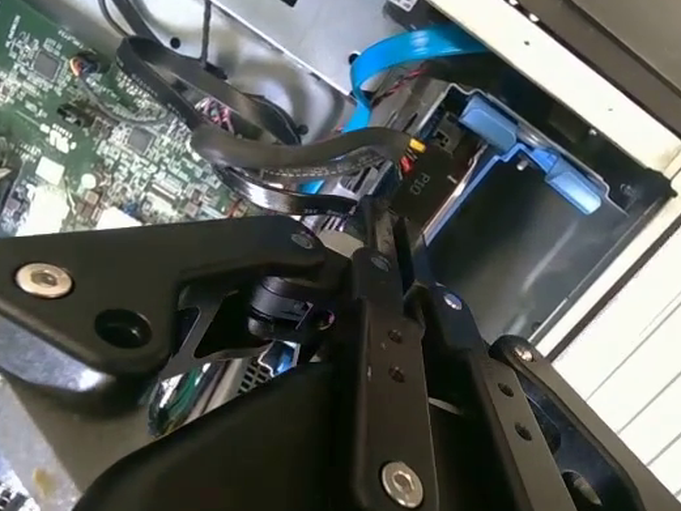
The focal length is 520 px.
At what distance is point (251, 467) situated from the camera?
67mm

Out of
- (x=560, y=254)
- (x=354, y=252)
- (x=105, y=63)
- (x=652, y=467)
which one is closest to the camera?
(x=354, y=252)

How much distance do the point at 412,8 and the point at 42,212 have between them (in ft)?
0.848

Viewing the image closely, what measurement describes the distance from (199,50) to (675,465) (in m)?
0.426

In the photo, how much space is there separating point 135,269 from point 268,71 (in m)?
0.225

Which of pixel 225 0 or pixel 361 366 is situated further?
pixel 225 0

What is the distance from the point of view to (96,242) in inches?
3.33

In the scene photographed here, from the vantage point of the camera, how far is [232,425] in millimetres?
72

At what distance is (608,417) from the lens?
0.352 meters

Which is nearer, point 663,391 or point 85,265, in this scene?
point 85,265

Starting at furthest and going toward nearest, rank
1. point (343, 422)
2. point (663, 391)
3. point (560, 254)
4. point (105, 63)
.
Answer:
point (663, 391), point (105, 63), point (560, 254), point (343, 422)

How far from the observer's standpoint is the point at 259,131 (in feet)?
0.895

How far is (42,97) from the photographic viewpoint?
11.32 inches

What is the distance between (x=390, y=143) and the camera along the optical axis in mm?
146

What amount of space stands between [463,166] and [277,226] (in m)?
0.067

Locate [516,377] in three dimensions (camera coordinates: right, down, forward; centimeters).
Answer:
(3.8, 2.6, 10.9)

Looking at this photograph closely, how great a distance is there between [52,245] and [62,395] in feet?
0.078

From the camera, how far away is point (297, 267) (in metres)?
0.106

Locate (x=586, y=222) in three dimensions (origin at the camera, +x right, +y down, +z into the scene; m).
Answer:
(0.083, -0.011, 0.171)

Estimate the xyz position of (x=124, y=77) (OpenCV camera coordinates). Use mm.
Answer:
(-115, -95, 280)

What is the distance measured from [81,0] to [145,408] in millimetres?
280

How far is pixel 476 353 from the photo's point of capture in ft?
0.332

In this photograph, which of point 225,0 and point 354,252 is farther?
point 225,0
